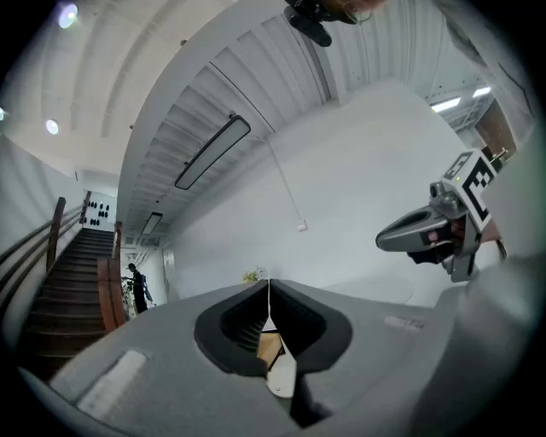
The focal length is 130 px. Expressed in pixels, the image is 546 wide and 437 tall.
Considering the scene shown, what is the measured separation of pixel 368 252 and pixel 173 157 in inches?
96.01

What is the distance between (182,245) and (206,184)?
142.5 centimetres

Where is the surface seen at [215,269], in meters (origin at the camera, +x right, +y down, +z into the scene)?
(-0.835, 0.800, 1.760)

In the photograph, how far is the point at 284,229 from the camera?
130.0cm

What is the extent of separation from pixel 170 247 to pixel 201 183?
7.012 ft

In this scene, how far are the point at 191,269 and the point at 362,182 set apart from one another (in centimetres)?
290.5

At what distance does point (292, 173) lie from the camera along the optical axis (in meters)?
1.357

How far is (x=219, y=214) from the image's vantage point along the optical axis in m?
1.885

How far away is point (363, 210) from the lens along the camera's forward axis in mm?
944

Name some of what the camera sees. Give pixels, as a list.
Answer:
- drawer [270,346]

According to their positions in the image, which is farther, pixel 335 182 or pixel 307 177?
pixel 307 177

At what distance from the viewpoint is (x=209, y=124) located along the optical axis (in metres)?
1.224

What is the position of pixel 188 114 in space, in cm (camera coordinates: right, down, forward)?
(-88.5, -107.8, 102.0)

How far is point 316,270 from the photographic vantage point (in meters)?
1.067

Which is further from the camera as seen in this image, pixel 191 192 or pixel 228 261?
pixel 191 192

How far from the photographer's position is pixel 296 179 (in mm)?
1320

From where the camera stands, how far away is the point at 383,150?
2.926ft

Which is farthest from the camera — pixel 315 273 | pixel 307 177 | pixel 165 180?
pixel 165 180
